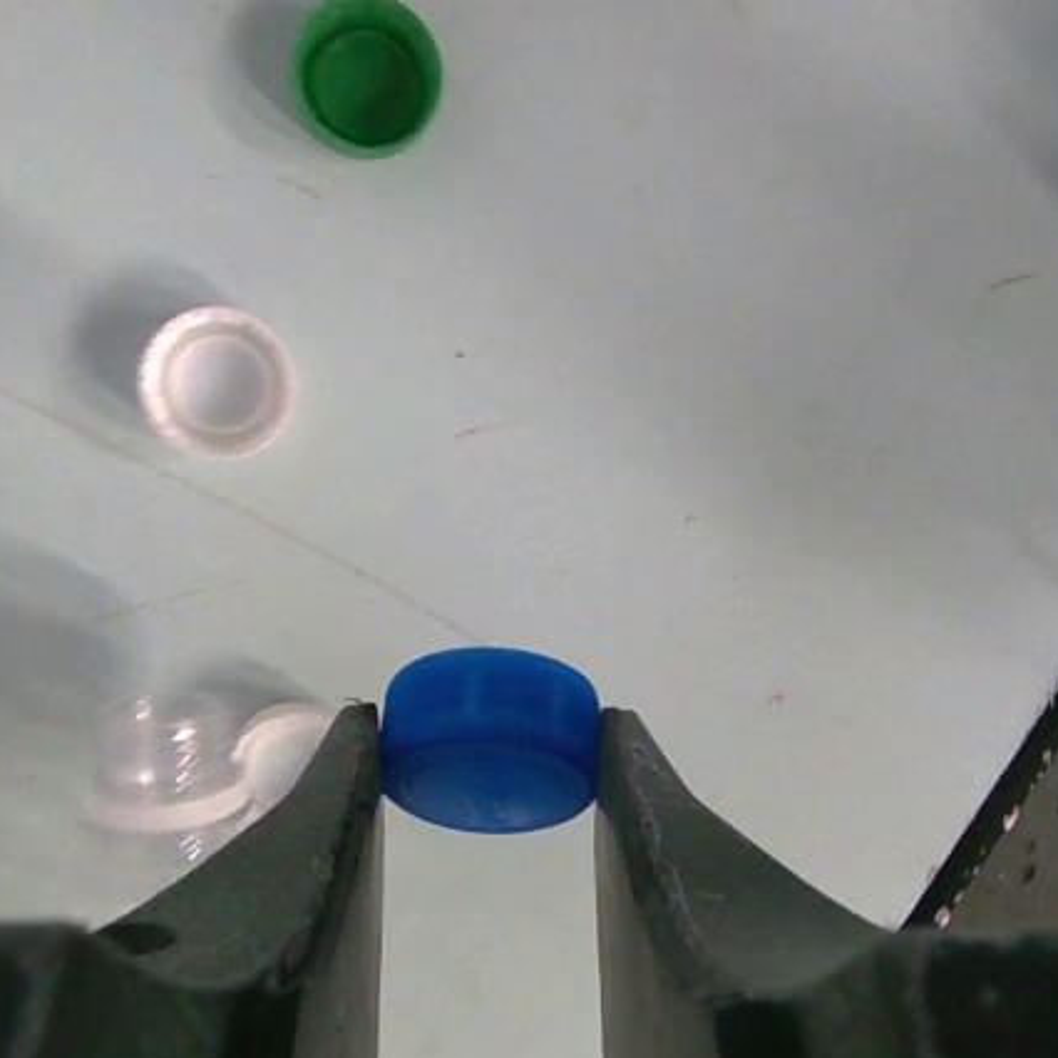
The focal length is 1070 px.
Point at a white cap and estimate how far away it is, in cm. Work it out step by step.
Location: (217, 371)
Endpoints: (140, 382), (296, 382)
Size in pixels = 296 − 140 = 156 px
True size ≈ 3.1 cm
Distance = focal length × true size ÷ size in pixels = 1070 × 3.1 ÷ 156 = 21.3 cm
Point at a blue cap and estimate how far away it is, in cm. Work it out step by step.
Location: (488, 709)
Endpoints: (383, 741), (599, 741)
Size in pixels = 599 − 383 = 216 px
True size ≈ 2.5 cm
Distance = focal length × true size ÷ size in pixels = 1070 × 2.5 ÷ 216 = 12.4 cm
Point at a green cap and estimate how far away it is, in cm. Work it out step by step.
Location: (363, 50)
Endpoints: (296, 78), (440, 78)
Size in pixels = 440 − 296 = 144 px
True size ≈ 2.9 cm
Distance = focal length × true size ÷ size in pixels = 1070 × 2.9 ÷ 144 = 21.5 cm
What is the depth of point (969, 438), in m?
0.27
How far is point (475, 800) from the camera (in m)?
0.13
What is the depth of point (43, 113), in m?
0.21
